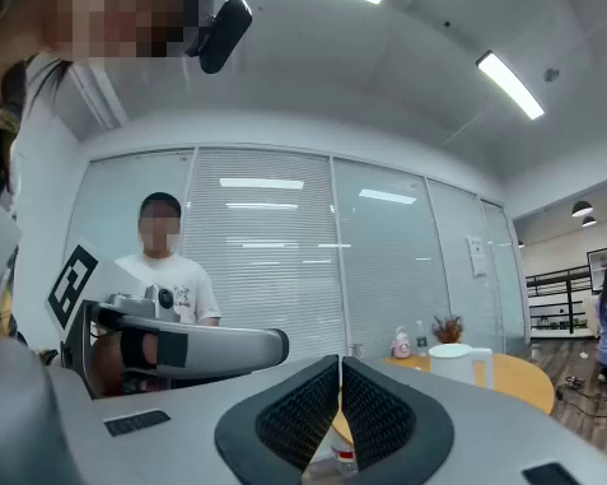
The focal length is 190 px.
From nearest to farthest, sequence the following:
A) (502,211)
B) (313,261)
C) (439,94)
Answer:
1. (313,261)
2. (439,94)
3. (502,211)

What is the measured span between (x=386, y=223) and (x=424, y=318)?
2.906 ft

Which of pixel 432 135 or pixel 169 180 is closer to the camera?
pixel 169 180

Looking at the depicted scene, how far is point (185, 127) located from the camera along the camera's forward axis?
1524 mm

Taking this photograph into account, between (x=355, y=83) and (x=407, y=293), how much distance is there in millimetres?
2529

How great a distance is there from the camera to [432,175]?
73.42 inches

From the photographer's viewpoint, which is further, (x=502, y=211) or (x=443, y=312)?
(x=502, y=211)

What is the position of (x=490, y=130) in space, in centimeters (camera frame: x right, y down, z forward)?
(309.6, -207.9, 213.1)

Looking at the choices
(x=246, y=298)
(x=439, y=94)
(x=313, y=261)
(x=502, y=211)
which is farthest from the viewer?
(x=502, y=211)

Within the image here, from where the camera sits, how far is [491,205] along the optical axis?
2.11 meters

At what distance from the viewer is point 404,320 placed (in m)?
1.28

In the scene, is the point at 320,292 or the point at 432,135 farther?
the point at 432,135

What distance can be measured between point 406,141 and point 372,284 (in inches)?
71.86

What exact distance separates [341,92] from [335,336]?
8.685 feet

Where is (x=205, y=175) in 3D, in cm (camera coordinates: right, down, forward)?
(-74.3, -50.6, 138.9)

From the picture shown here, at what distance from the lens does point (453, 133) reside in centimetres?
241.4

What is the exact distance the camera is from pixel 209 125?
1.57 metres

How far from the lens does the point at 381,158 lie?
1.78m

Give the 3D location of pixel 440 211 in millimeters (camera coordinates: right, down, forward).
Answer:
(1452, -359, 1725)

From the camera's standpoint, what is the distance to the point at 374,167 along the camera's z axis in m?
1.71

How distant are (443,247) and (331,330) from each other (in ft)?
4.51

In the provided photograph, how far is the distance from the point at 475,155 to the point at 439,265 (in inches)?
100.39

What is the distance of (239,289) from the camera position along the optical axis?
1.19 metres
